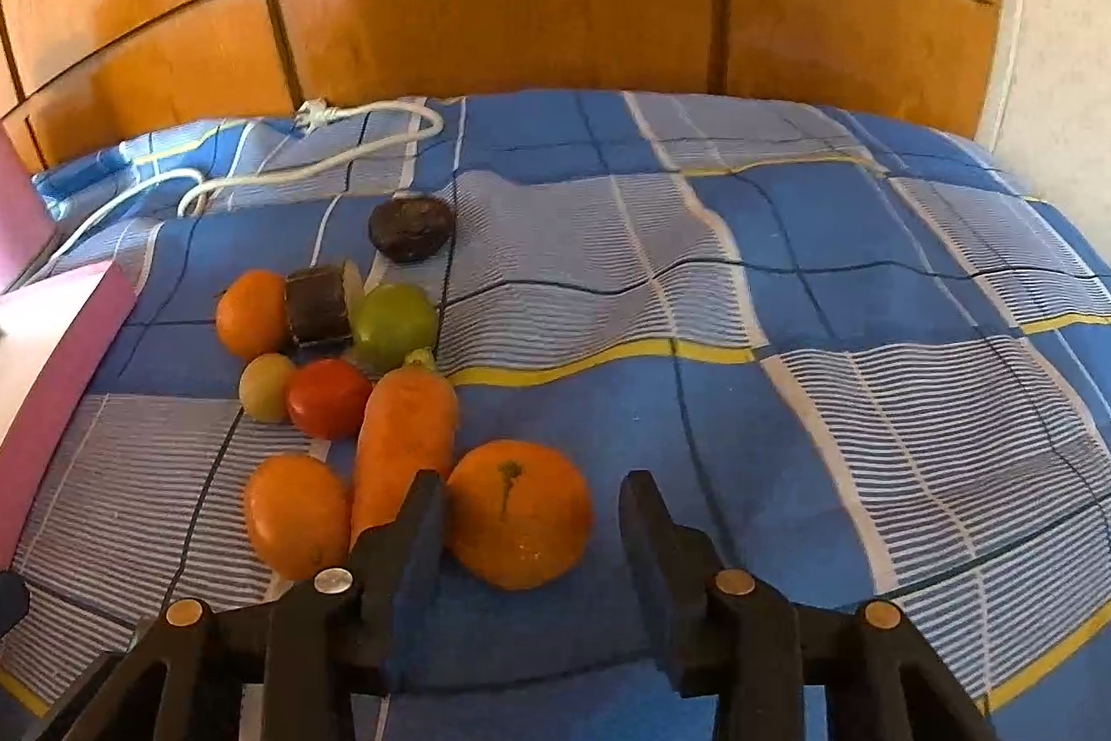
If this photo were flipped upside down, would the green fruit at 398,319 appear below the carrot?
yes
If the goal is to get the red tomato at 328,390 farther from the photo's vertical midline, should I tap its left or right side?
right
